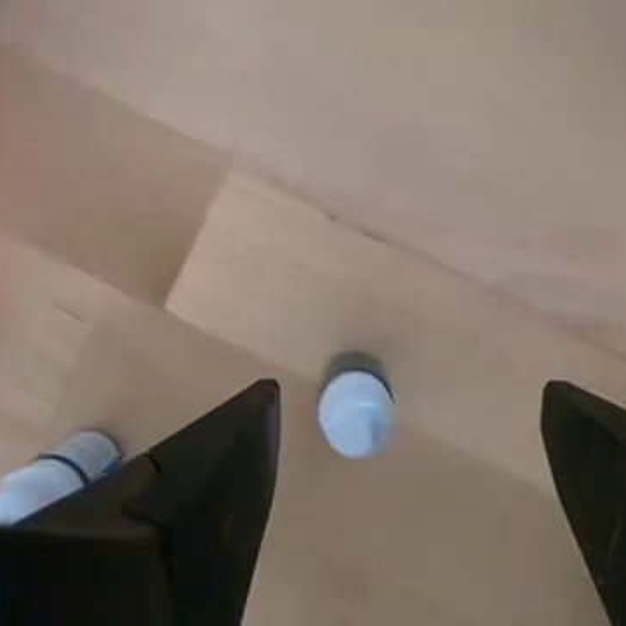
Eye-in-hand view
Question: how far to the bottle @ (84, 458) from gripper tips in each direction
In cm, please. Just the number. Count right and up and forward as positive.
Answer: [-8.6, -3.2, +2.9]

